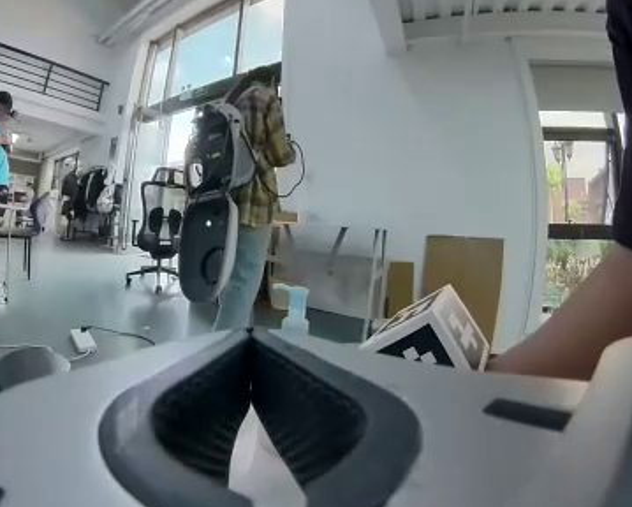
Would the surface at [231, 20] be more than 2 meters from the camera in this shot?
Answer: Yep.
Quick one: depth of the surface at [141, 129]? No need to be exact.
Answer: 3.2 meters.
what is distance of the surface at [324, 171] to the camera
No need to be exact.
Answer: 2.4 meters.
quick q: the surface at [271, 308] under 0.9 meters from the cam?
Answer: Nope.
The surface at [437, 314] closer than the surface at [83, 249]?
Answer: Yep.
